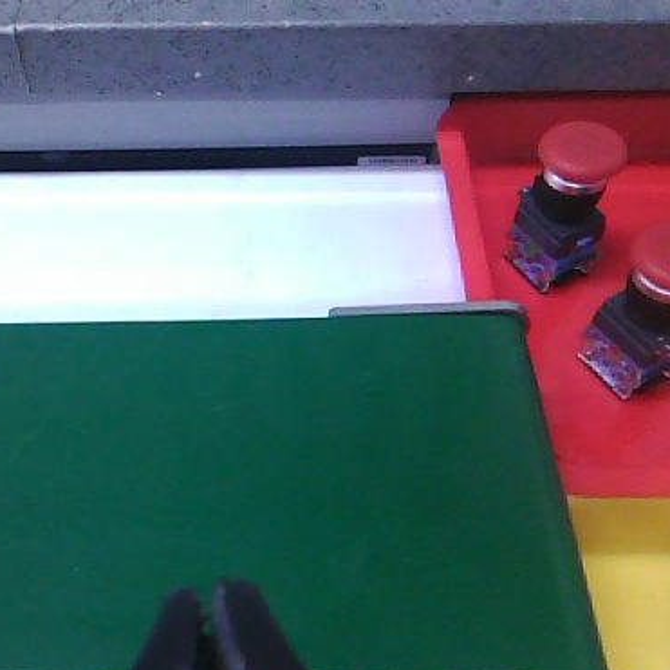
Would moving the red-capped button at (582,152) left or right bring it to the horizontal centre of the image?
Left.
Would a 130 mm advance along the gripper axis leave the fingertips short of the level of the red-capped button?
Yes.
